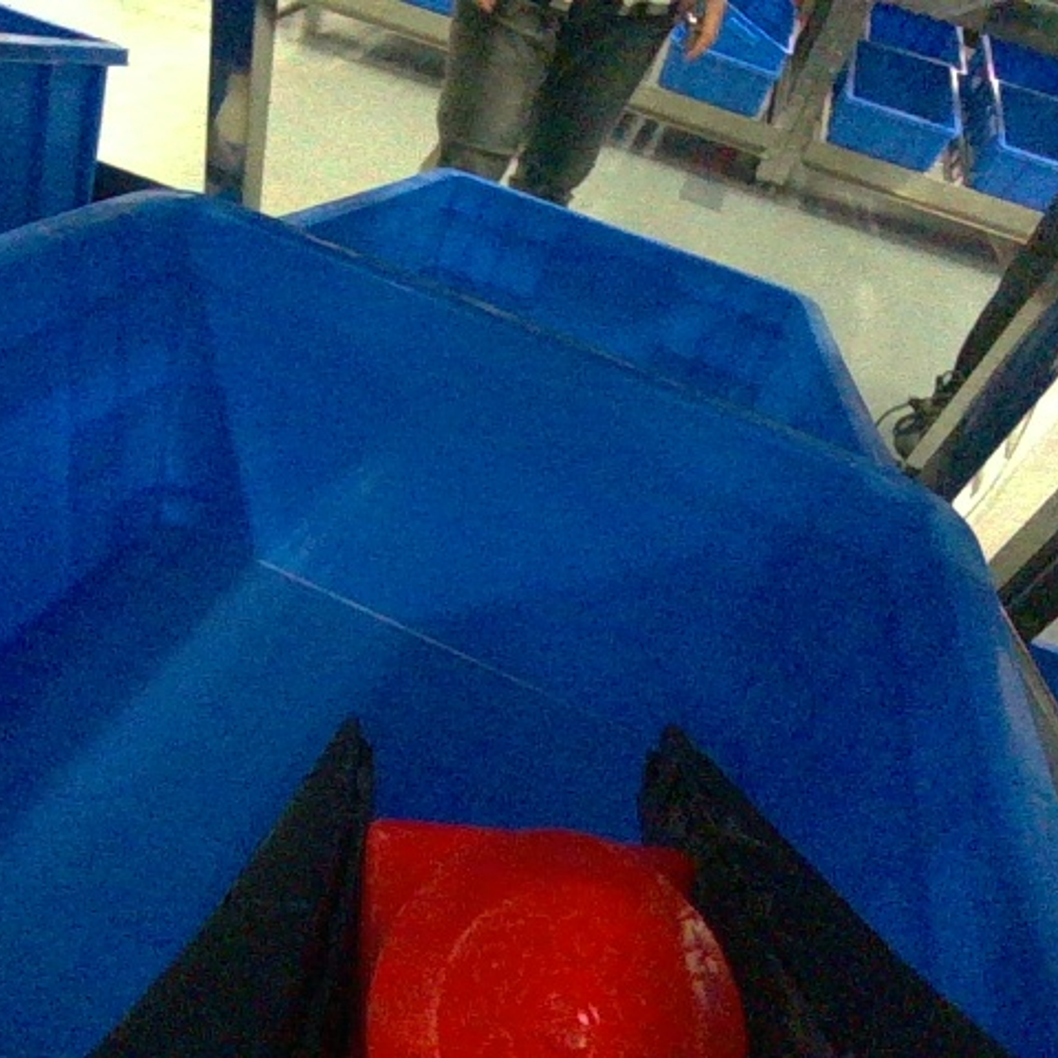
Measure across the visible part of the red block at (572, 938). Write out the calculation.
Physical size ≈ 2.7 cm
Endpoints: (362, 938), (715, 938)
Size in the image = 715 - 362 = 353 px
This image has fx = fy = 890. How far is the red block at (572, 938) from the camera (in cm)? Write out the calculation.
Depth = focal length · physical size / size in the image = 890 · 2.7 / 353 = 6.8 cm
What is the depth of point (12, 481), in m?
0.317
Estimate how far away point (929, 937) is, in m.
0.209
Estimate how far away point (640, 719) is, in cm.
40.2
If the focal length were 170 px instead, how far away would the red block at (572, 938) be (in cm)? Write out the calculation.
Depth = focal length · physical size / size in the image = 170 · 2.7 / 353 = 1.3 cm
